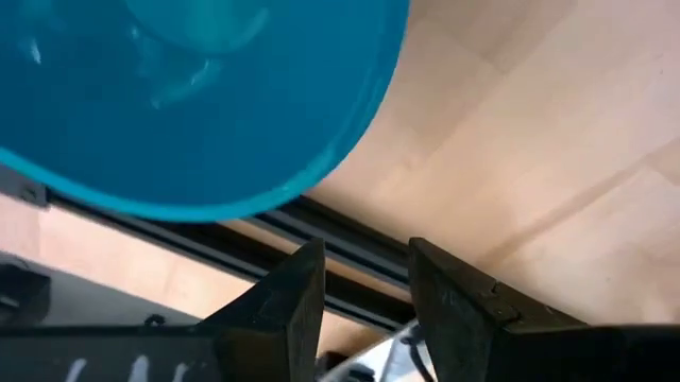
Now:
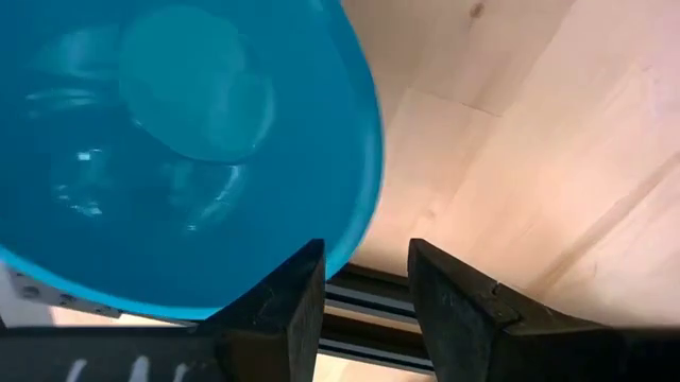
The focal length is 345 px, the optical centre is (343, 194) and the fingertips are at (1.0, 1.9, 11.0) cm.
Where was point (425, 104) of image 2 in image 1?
[437, 42]
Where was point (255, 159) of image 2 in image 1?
[234, 58]
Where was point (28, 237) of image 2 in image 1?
out of view
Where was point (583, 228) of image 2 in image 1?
[539, 213]
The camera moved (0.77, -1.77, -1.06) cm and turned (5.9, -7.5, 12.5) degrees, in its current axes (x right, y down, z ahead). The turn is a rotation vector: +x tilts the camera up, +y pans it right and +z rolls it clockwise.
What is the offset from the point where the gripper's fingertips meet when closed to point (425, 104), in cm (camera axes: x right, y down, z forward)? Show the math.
Match in image 1: (437, 42)
Lens distortion: small
Without the rotation = (437, 42) rotated by (-5.9, 7.5, -12.5) degrees = (450, 56)
Shift in y = 56 - 104 = -48 px
Pixels from centre = 56 - 194 = -138 px
Depth = (focal length · move down - pixels from centre · move ahead) / shift = (345 · (-1.77) - (-138) · (-1.06)) / (-48) = (-610.65 - 146.28) / (-48) = -756.93 / (-48) = 15.8 cm
Right of the camera = (x - centre x) · depth / focal length = (425 - 343) · 15.8 / 345 = 3.8 cm
Down from the camera = (y - centre y) · depth / focal length = (104 - 194) · 15.8 / 345 = -4.1 cm
From the fingertips = (right, down, depth) - fingertips = (3.8, -4.1, 15.8) - (1.0, 1.9, 11.0) = (2.8, -6.0, 4.8) cm
Is that point where the fingertips would close? no
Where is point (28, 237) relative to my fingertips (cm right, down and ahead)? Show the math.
Match in image 1: out of view, so can't triangulate
Depth by eye ≈ 13.5 cm
Right of the camera ≈ -12.5 cm
Down from the camera ≈ 1.7 cm
From the fingertips = (right, down, depth) - fingertips = (-12.5, 1.7, 13.5) - (1.0, 1.9, 11.0) = (-13.5, -0.2, 2.5) cm
Is that point where the fingertips would close? no
